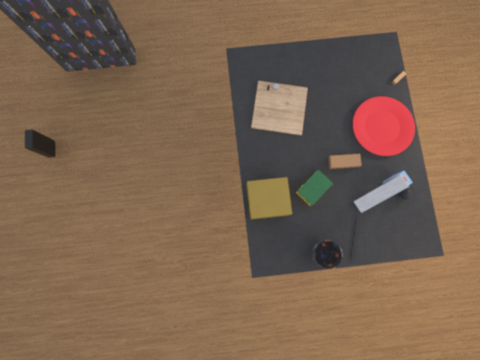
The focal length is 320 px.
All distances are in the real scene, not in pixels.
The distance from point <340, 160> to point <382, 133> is 212 mm.
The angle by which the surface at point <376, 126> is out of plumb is 90 deg.
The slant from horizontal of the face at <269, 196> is 0 deg.
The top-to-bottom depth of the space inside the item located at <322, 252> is 81 mm.
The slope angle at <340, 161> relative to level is 0 deg.
